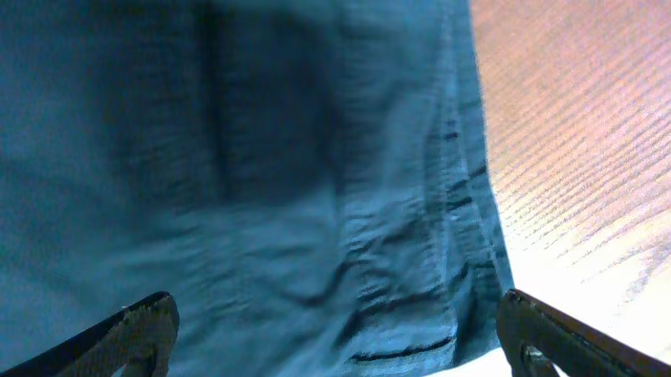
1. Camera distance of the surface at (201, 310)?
Roughly 0.177 meters from the viewpoint.
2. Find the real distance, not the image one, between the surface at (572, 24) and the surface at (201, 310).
Close to 0.242 meters.
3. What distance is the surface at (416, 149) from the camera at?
Estimated at 0.178 meters.
